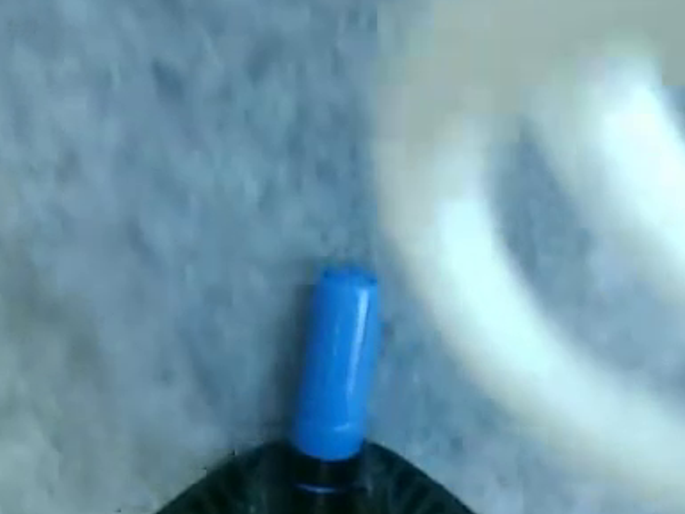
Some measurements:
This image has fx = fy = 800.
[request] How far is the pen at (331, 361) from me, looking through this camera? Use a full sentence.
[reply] The pen at (331, 361) appears at a camera distance of 10.5 centimetres.
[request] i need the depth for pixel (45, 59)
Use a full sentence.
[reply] The photo places pixel (45, 59) at a depth of 10.0 centimetres.
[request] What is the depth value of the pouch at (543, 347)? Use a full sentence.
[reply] The distance from the camera to the pouch at (543, 347) is 10.9 centimetres.
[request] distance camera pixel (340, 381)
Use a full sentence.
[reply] From the viewpoint of this photo, pixel (340, 381) is 10.5 centimetres away.
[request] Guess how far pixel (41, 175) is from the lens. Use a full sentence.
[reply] Pixel (41, 175) lies at roughly 10.4 centimetres from the camera.
